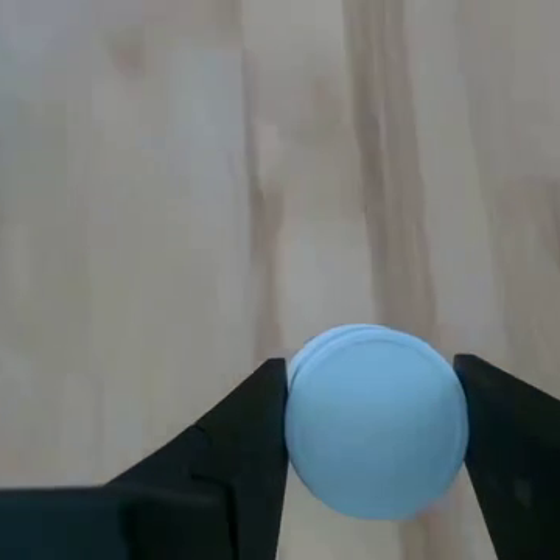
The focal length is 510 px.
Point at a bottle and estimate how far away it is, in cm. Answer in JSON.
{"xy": [374, 420], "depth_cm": 9.5}
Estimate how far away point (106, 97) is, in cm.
22.9
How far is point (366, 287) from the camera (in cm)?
19.5
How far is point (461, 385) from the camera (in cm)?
9.4
